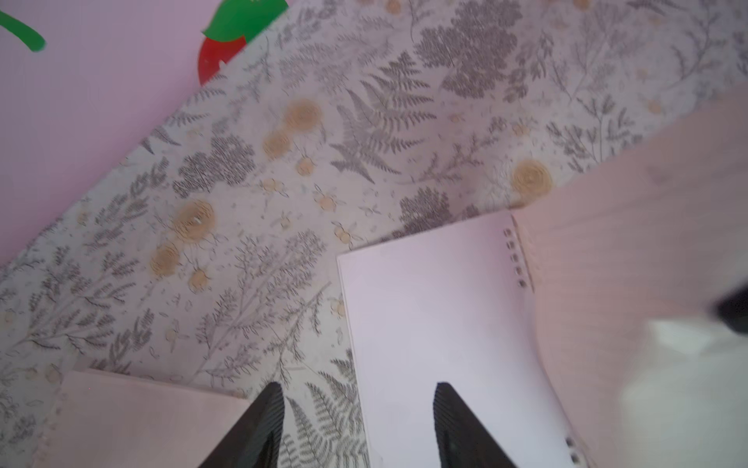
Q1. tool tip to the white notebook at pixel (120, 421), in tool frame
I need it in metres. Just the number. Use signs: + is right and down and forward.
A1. (-0.191, +0.121, +0.061)

